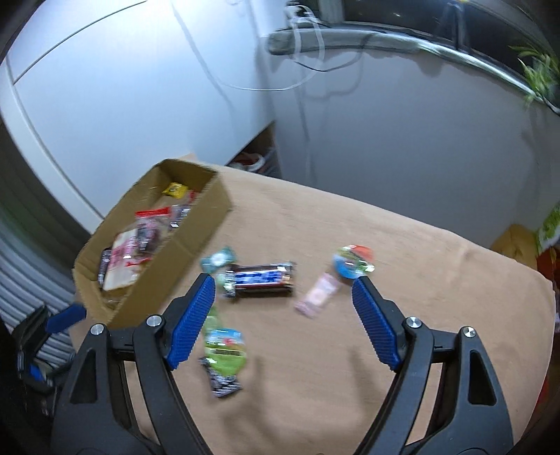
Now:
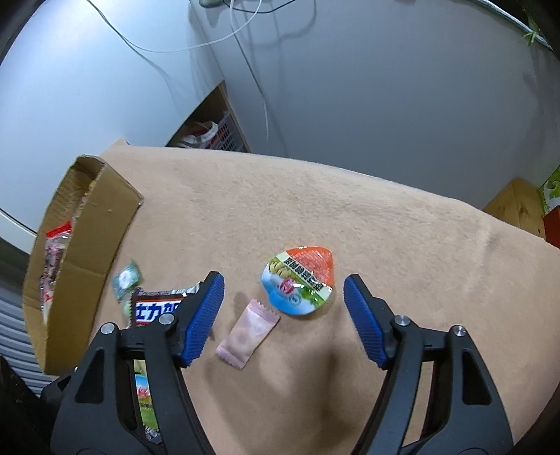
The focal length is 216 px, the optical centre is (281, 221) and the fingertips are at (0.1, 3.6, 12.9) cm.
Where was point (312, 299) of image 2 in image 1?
[362, 270]
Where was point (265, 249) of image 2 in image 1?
[332, 246]
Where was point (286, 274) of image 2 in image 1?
[348, 256]
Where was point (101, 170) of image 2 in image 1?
[217, 176]
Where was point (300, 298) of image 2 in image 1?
[356, 269]
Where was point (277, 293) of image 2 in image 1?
[343, 266]
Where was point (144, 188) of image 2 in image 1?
[233, 198]
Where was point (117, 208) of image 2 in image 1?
[218, 207]
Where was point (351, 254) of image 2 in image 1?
[382, 253]
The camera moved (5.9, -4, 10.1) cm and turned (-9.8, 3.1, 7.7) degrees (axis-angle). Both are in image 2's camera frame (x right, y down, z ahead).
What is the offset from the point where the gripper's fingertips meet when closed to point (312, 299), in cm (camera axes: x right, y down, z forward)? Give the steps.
In image 1: (362, 270)
Lens distortion: small
Without the rotation = (362, 270) rotated by (9.8, -3.1, -7.7) degrees = (351, 222)
Shift in y = 222 - 299 = -77 px
Pixels from centre = 222 - 221 = 1 px
Depth = (focal length * move down - pixels from centre * move ahead) / shift = (216 * (-4) - 1 * 10.1) / (-77) = (-864 - 10.1) / (-77) = -874.1 / (-77) = 11.4 cm
Right of the camera ≈ 1.7 cm
Down from the camera ≈ 4.4 cm
Offset = (right, down, depth) - fingertips = (1.7, 4.4, 11.4) - (0.1, 3.6, 12.9) = (1.6, 0.8, -1.5) cm
Between the fingers? yes
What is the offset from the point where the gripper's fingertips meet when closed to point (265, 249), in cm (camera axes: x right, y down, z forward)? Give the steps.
In image 1: (332, 246)
Lens distortion: small
Without the rotation = (332, 246) rotated by (9.8, -3.1, -7.7) degrees = (320, 203)
Shift in x = 320 - 265 = 55 px
Pixels from centre = 320 - 281 = 39 px
Depth = (focal length * move right - pixels from centre * move ahead) / shift = (216 * 5.9 - 39 * 10.1) / 55 = (1274.4 - 393.9) / 55 = 880.5 / 55 = 16.0 cm
Right of the camera = (x - centre x) * depth / focal length = (265 - 281) * 16.0 / 216 = -1.2 cm
Down from the camera = (y - centre y) * depth / focal length = (249 - 221) * 16.0 / 216 = 2.1 cm
Offset = (right, down, depth) - fingertips = (-1.2, 2.1, 16.0) - (0.1, 3.6, 12.9) = (-1.3, -1.5, 3.1) cm
Between the fingers? no
